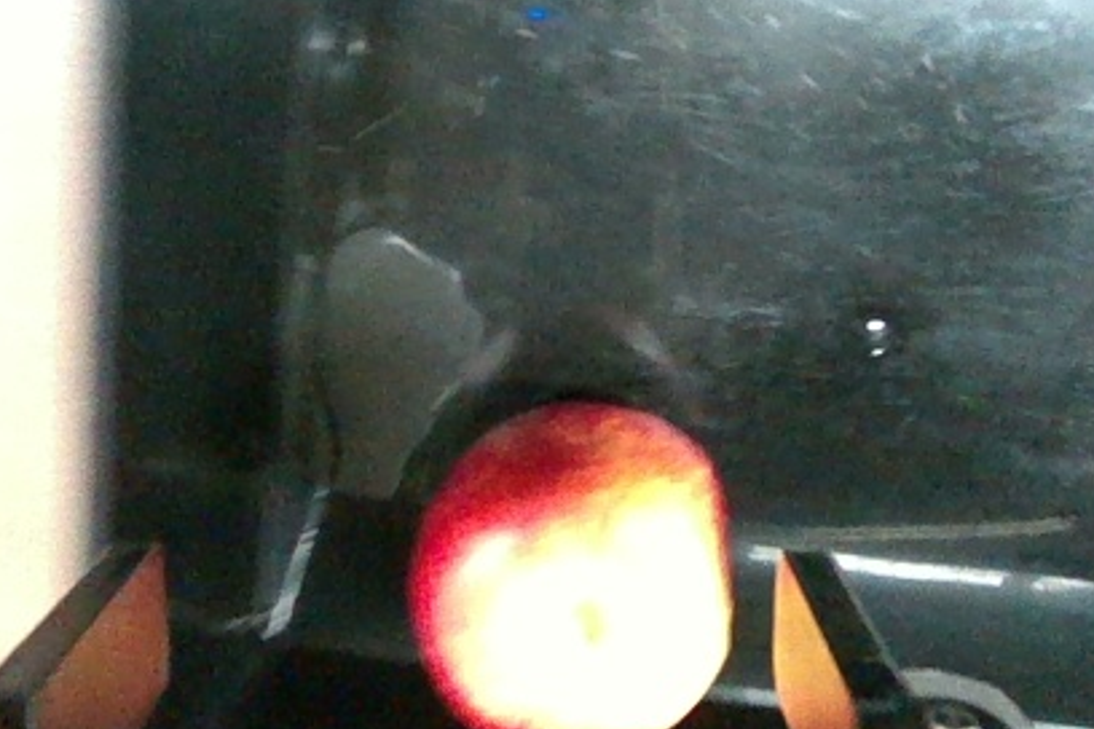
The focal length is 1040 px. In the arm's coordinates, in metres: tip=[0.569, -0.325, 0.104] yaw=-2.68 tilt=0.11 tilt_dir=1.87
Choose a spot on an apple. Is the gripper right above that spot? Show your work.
Apple: pixel (572, 556)
Spot straight below the gripper: (504, 371)
Offset right in the picture ≈ 0.017 m
Offset up in the picture ≈ -0.016 m
Picture right, in the arm's axes = (cos(yaw), sin(yaw)) = (cos(-2.68), sin(-2.68)) = (-0.895, -0.445)
Picture up, in the arm's axes = (-sin(yaw), cos(yaw)) = (0.445, -0.895)
Move = offset right × picture right + offset up × picture up = 0.017 × (-0.895, -0.445) + (-0.016) × (0.445, -0.895) = (-0.022, 0.007) m
Target = tip + move = (0.569, -0.325) + (-0.022, 0.007) = (0.547, -0.318) m
Length of the move = √((-0.022)² + 0.007²) = 0.023 m
Lined up (within 0.02 m)? 0.023 ≥ 0.02, so no
